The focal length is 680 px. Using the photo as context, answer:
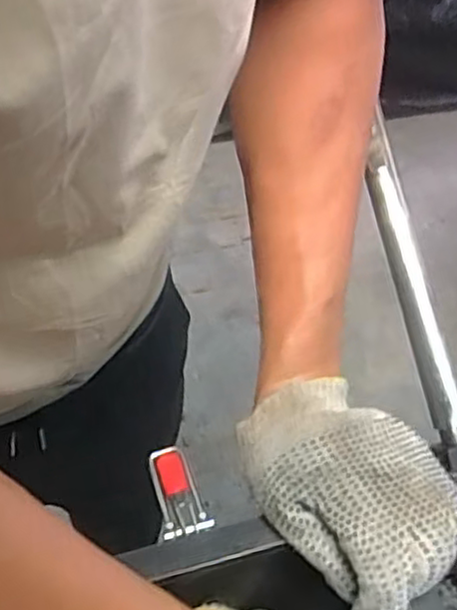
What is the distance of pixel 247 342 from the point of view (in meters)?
1.787

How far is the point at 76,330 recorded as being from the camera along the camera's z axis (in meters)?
0.349

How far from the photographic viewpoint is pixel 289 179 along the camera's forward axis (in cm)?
41.3

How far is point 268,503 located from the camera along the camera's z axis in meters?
0.395

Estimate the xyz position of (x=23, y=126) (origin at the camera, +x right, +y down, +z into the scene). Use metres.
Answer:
(-0.064, -0.055, 0.209)

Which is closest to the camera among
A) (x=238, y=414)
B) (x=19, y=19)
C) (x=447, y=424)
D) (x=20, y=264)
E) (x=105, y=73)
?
(x=19, y=19)

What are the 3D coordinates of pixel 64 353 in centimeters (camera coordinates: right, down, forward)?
(-8.7, 2.6, 35.5)

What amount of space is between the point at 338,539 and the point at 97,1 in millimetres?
290

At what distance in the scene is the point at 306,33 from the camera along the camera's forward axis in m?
0.389

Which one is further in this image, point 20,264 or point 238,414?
point 238,414

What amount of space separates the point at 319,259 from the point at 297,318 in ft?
0.129

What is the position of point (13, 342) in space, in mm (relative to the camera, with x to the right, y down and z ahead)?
(-102, 18, 315)

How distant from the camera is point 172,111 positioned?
0.953 ft

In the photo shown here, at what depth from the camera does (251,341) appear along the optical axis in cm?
178.7

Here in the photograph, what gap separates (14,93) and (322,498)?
0.271 m

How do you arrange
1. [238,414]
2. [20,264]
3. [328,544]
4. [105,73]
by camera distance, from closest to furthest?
[105,73], [20,264], [328,544], [238,414]

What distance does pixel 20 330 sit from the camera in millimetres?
315

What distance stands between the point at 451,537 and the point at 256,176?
0.236 m

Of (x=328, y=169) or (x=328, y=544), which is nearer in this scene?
(x=328, y=544)

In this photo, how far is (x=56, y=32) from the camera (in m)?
0.199

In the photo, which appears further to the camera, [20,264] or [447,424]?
[447,424]

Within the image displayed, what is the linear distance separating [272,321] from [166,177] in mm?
148

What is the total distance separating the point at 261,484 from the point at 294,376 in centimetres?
7.0
